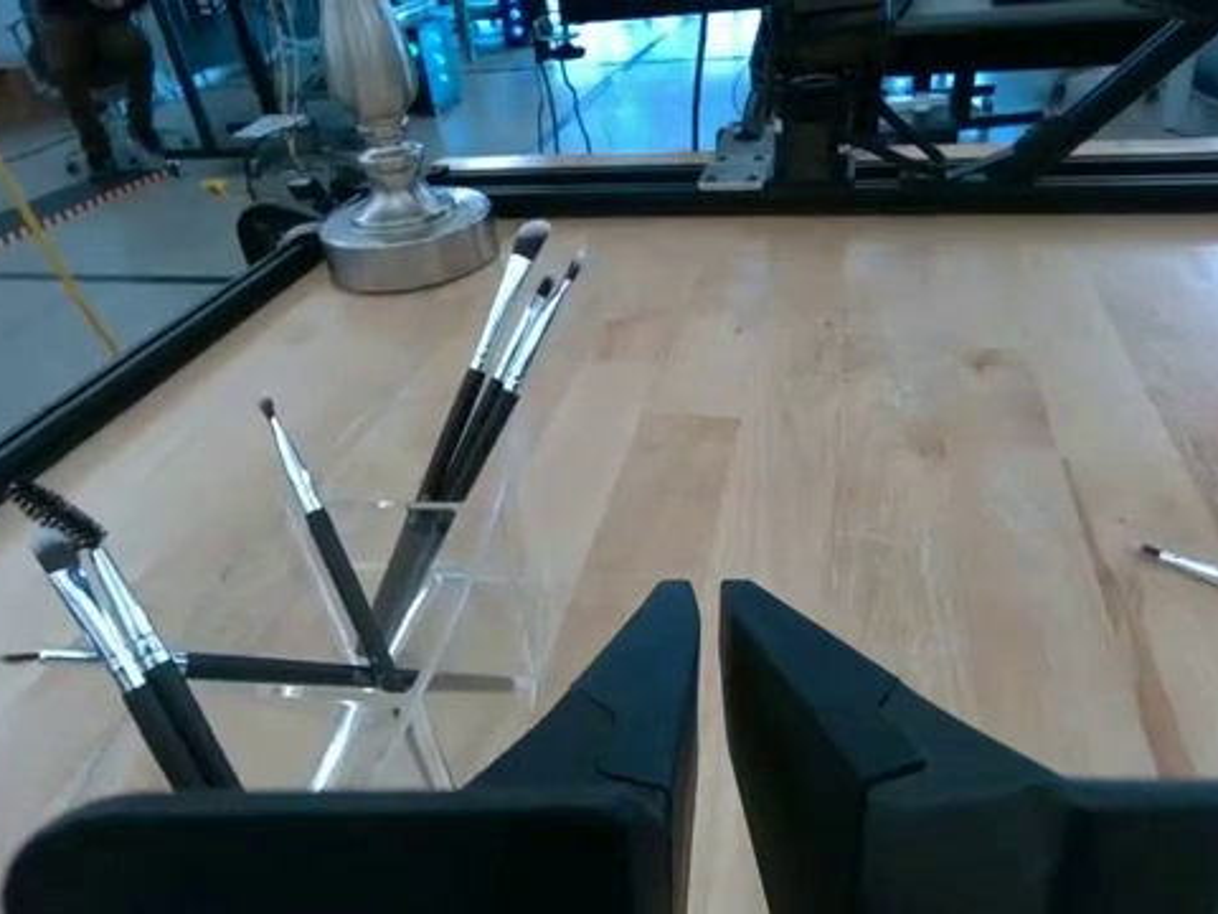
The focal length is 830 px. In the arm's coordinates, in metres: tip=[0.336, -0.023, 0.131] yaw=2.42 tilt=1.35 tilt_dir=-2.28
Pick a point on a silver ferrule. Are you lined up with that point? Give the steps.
Silver ferrule: pixel (1201, 569)
Spot straight below the gripper: below the image
Offset right in the image ≈ 0.201 m
Offset up in the image ≈ 0.156 m
Image right, in the arm's axes = (cos(yaw), sin(yaw)) = (cos(2.42), sin(2.42)) = (-0.751, 0.661)
Image up, in the arm's axes = (-sin(yaw), cos(yaw)) = (-0.661, -0.751)
Move = offset right × image right + offset up × image up = 0.201 × (-0.751, 0.661) + 0.156 × (-0.661, -0.751) = (-0.254, 0.016) m
Goal = tip + move = (0.336, -0.023) + (-0.254, 0.016) = (0.082, -0.007) m
Distance to move = √((-0.254)² + 0.016²) = 0.255 m
Lined up (within 0.02 m)? 0.255 ≥ 0.02, so no
